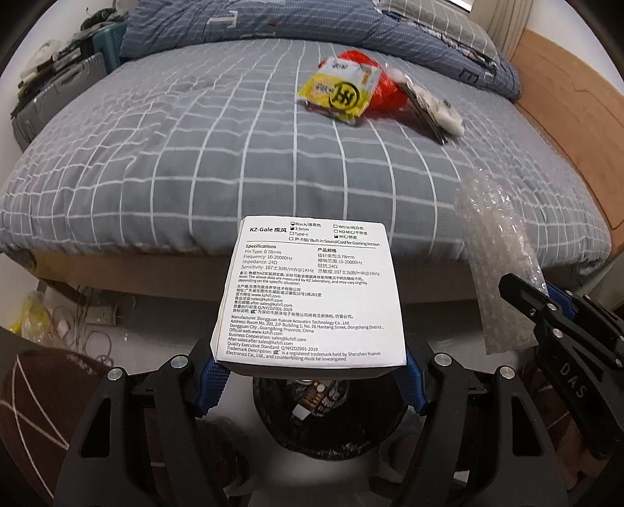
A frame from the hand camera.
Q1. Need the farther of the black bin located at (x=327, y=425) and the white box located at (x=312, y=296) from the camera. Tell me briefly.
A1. My answer is the black bin.

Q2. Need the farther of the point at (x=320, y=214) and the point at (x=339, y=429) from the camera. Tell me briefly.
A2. My answer is the point at (x=339, y=429).

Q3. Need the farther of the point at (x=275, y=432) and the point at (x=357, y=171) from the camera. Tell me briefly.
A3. My answer is the point at (x=275, y=432).

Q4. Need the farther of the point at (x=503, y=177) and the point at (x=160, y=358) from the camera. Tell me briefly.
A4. My answer is the point at (x=160, y=358).

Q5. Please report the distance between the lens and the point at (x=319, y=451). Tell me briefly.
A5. About 11.4 inches from the camera.

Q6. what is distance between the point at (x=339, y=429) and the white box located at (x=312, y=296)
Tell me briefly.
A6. Just about 16.8 inches.

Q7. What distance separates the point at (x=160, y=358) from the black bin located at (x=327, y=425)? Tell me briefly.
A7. About 19.3 inches, straight-line.

